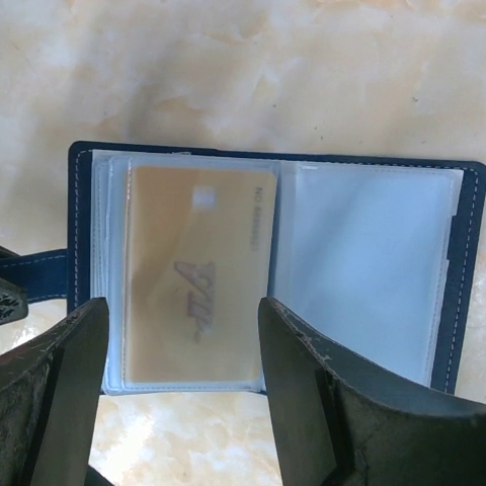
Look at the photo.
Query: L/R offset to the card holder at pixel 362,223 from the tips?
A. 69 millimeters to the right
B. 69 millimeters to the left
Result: A
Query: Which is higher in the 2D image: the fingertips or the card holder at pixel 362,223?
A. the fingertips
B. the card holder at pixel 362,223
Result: B
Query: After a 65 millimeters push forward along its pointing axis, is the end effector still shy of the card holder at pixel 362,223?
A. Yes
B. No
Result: B
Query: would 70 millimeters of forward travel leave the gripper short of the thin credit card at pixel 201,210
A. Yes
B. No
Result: B
